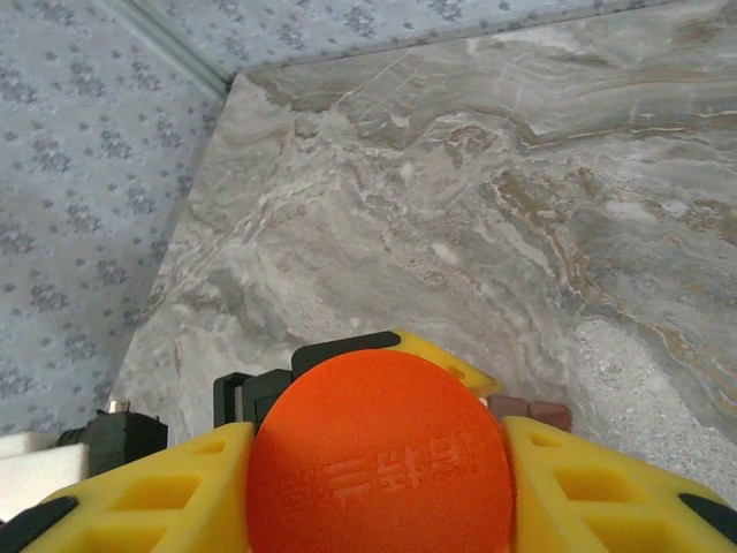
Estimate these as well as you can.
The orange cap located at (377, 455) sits 8.1 centimeters from the camera.
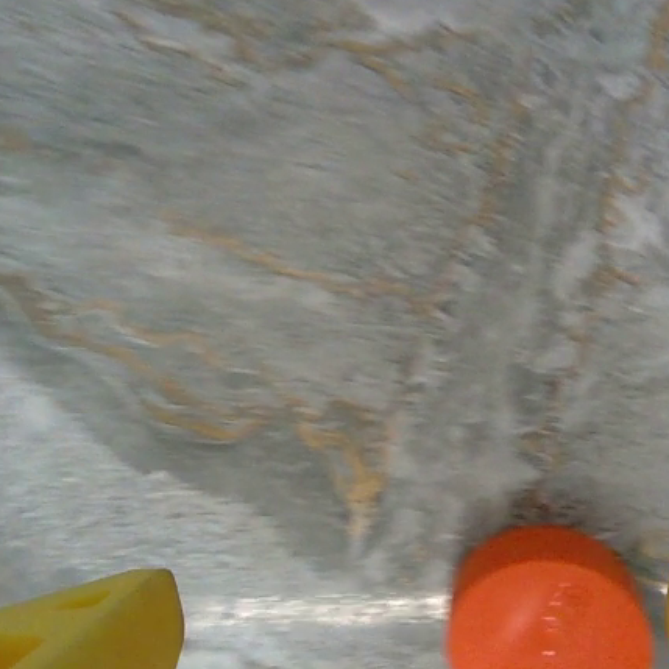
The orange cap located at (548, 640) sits 14.7 centimeters from the camera.
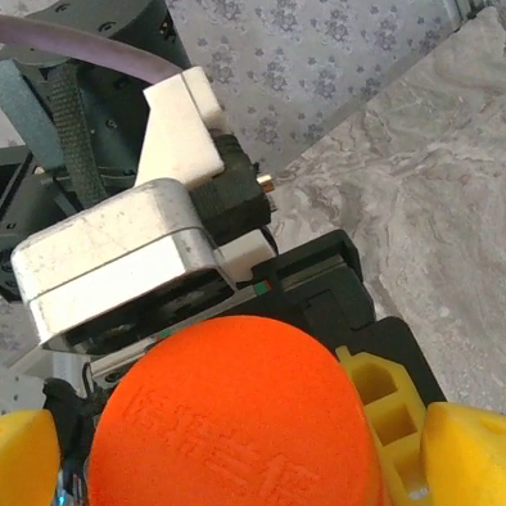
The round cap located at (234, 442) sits 8.3 centimeters from the camera.
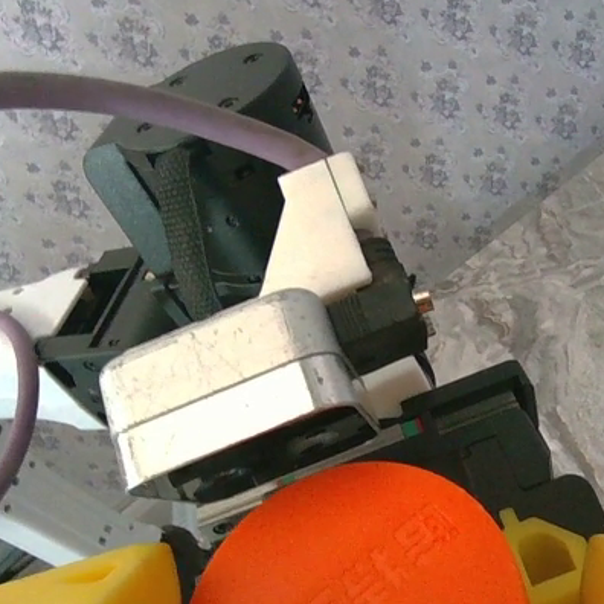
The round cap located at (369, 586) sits 8.0 centimeters from the camera.
